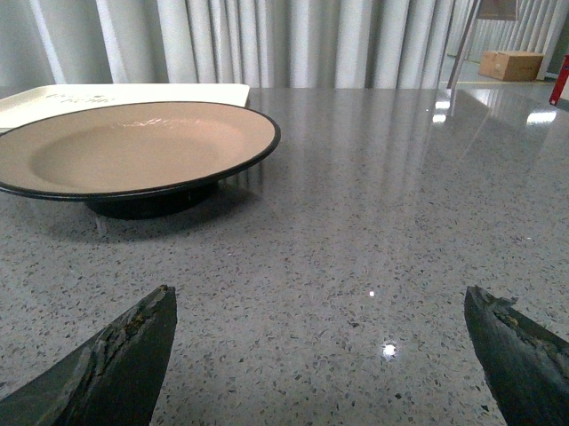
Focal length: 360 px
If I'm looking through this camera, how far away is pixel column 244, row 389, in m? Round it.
The distance between the lens and pixel column 244, row 389 is 0.15 m.
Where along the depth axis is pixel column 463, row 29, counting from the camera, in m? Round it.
Pixel column 463, row 29 sits 0.75 m from the camera.
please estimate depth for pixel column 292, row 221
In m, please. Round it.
Pixel column 292, row 221 has a depth from the camera of 0.26 m.
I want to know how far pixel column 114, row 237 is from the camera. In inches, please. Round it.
Along the camera's viewing axis, pixel column 114, row 237 is 10 in out.
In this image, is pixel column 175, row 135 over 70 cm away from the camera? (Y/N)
N
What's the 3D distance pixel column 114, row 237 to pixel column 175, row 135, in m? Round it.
The direct distance between pixel column 114, row 237 and pixel column 175, row 135 works out to 0.14 m.
